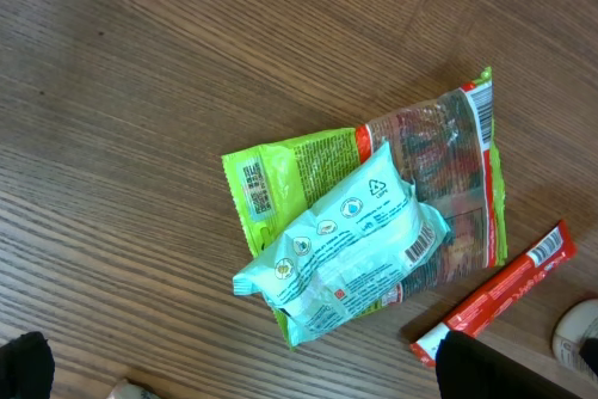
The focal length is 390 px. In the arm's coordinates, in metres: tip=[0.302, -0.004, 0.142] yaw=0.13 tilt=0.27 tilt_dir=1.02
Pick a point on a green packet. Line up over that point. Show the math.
Green packet: at (282, 173)
Where the gripper would land: (203, 208)
Gap right in the picture ≈ 0.047 m
Gap up in the picture ≈ 0.023 m
Picture right, in the arm's axes = (cos(yaw), sin(yaw)) = (cos(0.13), sin(0.13)) = (0.992, 0.130)
Picture up, in the arm's axes = (-sin(yaw), cos(yaw)) = (-0.130, 0.992)
Move = gap right × picture right + gap up × picture up = 0.047 × (0.992, 0.130) + 0.023 × (-0.130, 0.992) = (0.044, 0.029) m
Target = tip + move = (0.302, -0.004) + (0.044, 0.029) = (0.346, 0.025) m
Distance to move = √(0.044² + 0.029²) = 0.053 m
Already lined up (within 0.02 m)? 0.053 ≥ 0.02, so no
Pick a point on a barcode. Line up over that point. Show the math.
Barcode: at (549, 245)
Where the gripper would land: (203, 208)
Gap right in the picture ≈ 0.264 m
Gap up in the picture ≈ -0.034 m
Picture right, in the arm's axes = (cos(yaw), sin(yaw)) = (cos(0.13), sin(0.13)) = (0.992, 0.130)
Picture up, in the arm's axes = (-sin(yaw), cos(yaw)) = (-0.130, 0.992)
Move = gap right × picture right + gap up × picture up = 0.264 × (0.992, 0.130) + (-0.034) × (-0.130, 0.992) = (0.266, 0.001) m
Target = tip + move = (0.302, -0.004) + (0.266, 0.001) = (0.568, -0.003) m
Distance to move = √(0.266² + 0.001²) = 0.266 m
Already lined up (within 0.02 m)? 0.266 ≥ 0.02, so no
